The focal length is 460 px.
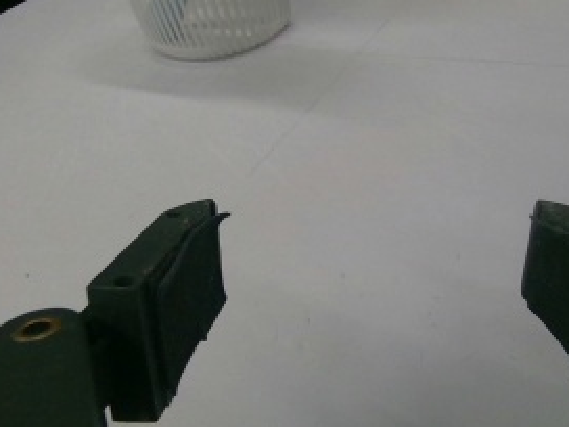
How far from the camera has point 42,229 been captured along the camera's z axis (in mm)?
250

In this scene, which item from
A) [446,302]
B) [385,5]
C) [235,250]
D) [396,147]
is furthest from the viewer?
[385,5]

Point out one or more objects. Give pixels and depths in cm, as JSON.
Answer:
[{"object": "basket", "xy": [203, 7], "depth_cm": 32.0}]

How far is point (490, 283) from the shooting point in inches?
6.26

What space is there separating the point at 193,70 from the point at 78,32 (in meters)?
0.20

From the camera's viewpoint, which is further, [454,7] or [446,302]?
[454,7]

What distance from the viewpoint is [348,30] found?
0.34 metres

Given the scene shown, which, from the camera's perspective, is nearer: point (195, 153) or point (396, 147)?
point (396, 147)

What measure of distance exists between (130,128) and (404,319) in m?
0.22

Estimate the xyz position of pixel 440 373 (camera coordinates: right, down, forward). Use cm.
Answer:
(5.0, 5.2, 14.1)

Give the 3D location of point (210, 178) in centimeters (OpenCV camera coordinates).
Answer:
(-3.8, -1.8, 24.6)

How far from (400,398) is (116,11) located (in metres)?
0.50

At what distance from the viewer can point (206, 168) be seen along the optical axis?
25.3 centimetres

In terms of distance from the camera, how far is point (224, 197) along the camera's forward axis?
0.759 ft

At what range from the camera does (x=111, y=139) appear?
11.91 inches

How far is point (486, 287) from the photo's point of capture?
15.8 cm

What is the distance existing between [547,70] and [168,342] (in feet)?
0.84

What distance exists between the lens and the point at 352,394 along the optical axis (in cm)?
14.4
